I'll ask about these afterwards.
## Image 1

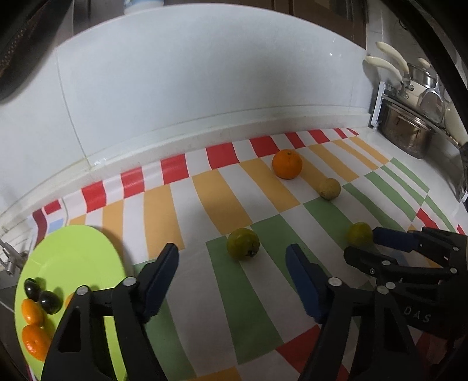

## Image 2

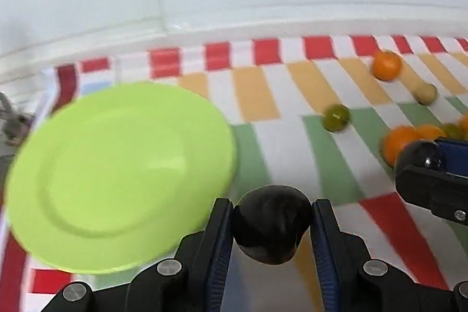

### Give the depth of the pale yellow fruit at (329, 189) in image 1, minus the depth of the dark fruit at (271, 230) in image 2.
3.6 in

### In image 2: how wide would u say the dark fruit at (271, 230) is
1.0 in

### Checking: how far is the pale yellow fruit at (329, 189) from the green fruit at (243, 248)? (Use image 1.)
5.1 in

